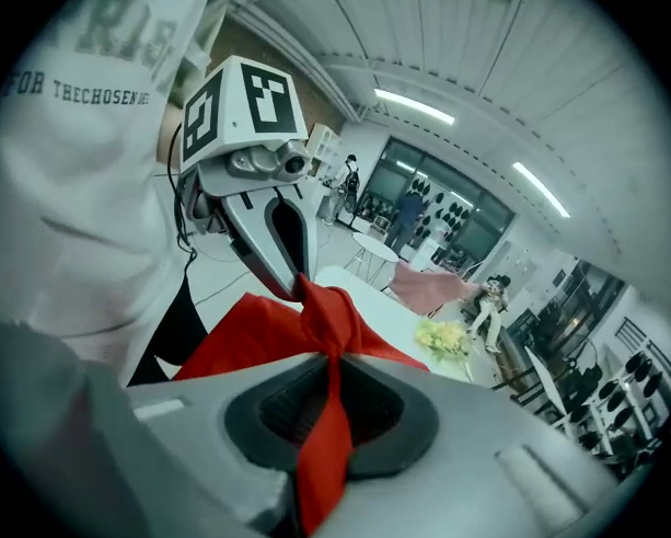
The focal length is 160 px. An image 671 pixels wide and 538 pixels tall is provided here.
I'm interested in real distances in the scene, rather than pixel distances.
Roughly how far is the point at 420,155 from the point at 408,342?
4.524 meters

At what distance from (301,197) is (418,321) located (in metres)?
0.539

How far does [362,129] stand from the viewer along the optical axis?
3.351 meters

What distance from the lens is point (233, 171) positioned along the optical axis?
0.096 m

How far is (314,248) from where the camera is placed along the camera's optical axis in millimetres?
168

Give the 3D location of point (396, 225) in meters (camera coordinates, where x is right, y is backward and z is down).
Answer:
(1.536, -3.963, -1.101)

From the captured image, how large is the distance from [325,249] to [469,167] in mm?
3661

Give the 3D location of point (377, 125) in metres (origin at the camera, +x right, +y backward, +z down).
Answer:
(1.003, -3.204, -3.435)

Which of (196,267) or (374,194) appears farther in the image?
(374,194)

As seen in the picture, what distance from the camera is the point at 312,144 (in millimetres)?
2852

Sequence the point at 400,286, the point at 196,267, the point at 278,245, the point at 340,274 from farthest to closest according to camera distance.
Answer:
1. the point at 400,286
2. the point at 196,267
3. the point at 340,274
4. the point at 278,245

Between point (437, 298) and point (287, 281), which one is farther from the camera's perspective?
point (437, 298)

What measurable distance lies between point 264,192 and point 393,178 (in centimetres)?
450.6

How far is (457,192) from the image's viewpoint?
3.242 metres

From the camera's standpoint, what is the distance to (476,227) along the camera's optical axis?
127.58 inches

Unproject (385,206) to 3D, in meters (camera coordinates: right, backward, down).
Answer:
(1.288, -4.018, -1.599)

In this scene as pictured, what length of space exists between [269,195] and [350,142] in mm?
4633

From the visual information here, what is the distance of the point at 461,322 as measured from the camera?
2.639 m

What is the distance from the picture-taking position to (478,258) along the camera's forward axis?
11.182 ft

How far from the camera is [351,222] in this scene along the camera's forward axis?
13.543 feet

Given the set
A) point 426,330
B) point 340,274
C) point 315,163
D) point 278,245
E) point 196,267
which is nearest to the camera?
point 278,245

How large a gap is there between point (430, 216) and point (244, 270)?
4090 millimetres
